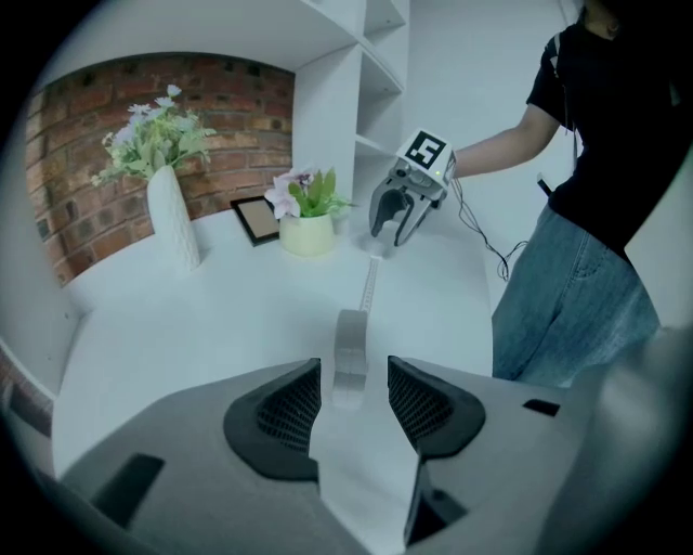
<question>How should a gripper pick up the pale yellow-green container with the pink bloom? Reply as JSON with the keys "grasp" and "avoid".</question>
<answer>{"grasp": "hold the sides of the container gently and keep it upright", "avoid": "squeezing or pulling the petals and leaves"}</answer>
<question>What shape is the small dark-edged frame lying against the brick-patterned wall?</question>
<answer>Rectangular</answer>
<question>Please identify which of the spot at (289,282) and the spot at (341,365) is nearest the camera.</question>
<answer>the spot at (341,365)</answer>
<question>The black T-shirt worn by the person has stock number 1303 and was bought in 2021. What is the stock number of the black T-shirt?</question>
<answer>1303</answer>
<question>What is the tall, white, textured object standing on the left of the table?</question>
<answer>A vase</answer>
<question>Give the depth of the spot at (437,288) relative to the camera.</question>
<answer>approximately 26.5 cm</answer>
